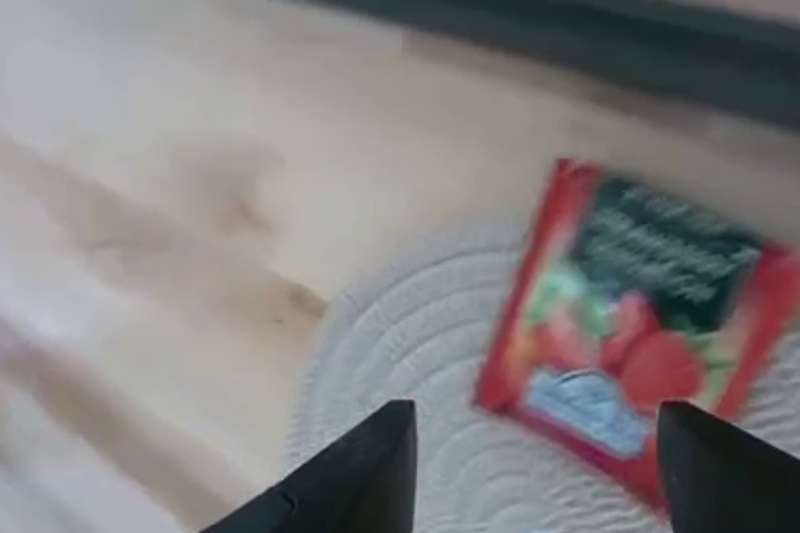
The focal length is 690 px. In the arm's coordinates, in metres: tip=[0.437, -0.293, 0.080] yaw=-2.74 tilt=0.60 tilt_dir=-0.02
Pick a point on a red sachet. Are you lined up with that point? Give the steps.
Red sachet: at (644, 328)
Going straight down, the gripper lands at: (668, 353)
Gap right in the picture ≈ -0.005 m
Gap up in the picture ≈ 0.005 m
Picture right, in the arm's axes = (cos(yaw), sin(yaw)) = (cos(-2.74), sin(-2.74)) = (-0.920, -0.391)
Picture up, in the arm's axes = (-sin(yaw), cos(yaw)) = (0.391, -0.920)
Move = gap right * picture right + gap up * picture up = -0.005 * (-0.920, -0.391) + 0.005 * (0.391, -0.920) = (0.007, -0.003) m
New position = tip + move = (0.437, -0.293) + (0.007, -0.003) = (0.444, -0.296) m
Length of the move = sqrt(0.007^2 + (-0.003)^2) = 0.008 m
Lined up (within 0.02 m)? 0.008 < 0.02, so yes
